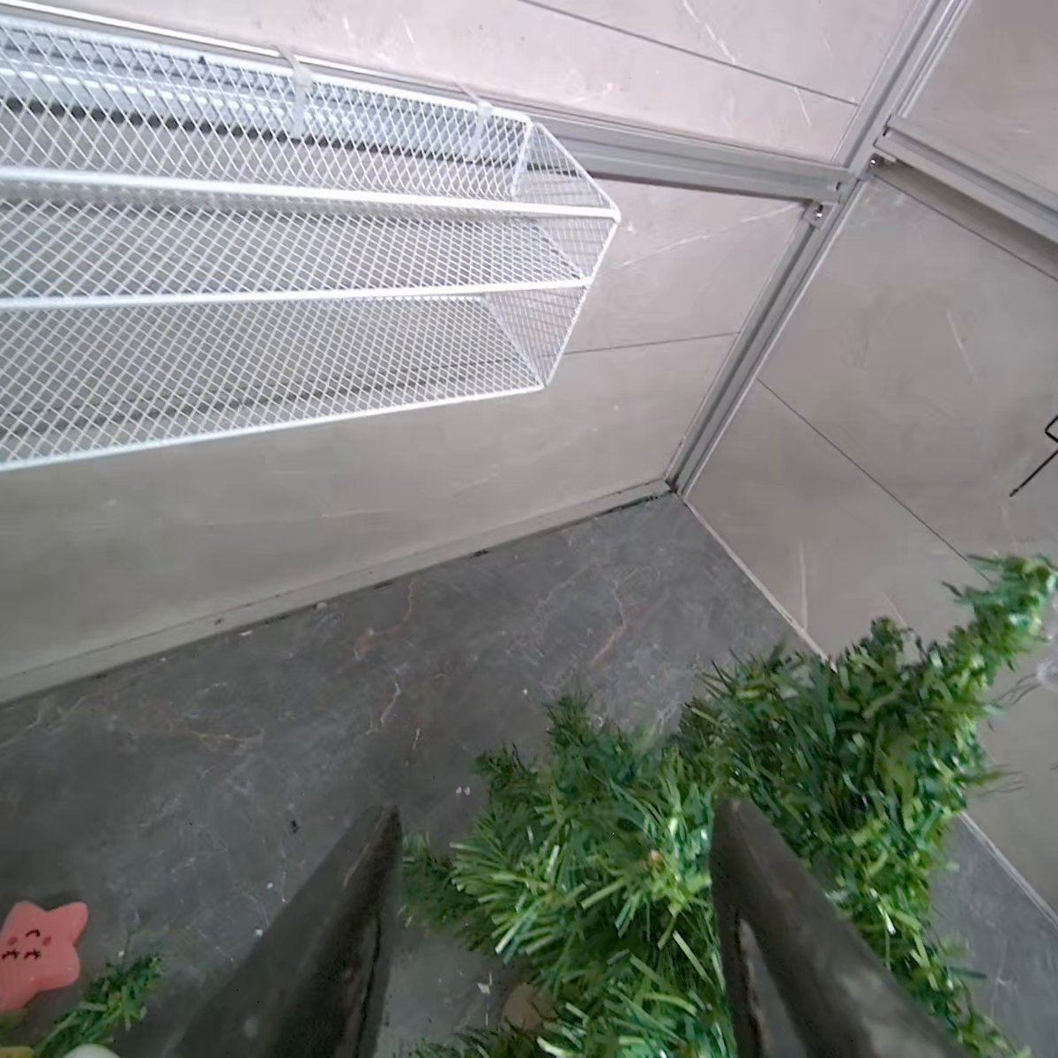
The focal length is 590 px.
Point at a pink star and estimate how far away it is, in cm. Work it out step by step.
Location: (26, 964)
Opposite edges: (3, 926), (67, 985)
Span in pixels = √((67 - 3)² + (985 - 926)²) = 87 px
True span ≈ 5.4 cm
Distance = focal length · true span / span in pixels = 590 · 5.4 / 87 = 36.6 cm
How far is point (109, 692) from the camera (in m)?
0.473
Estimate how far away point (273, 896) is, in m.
0.417
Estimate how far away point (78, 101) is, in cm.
27.0
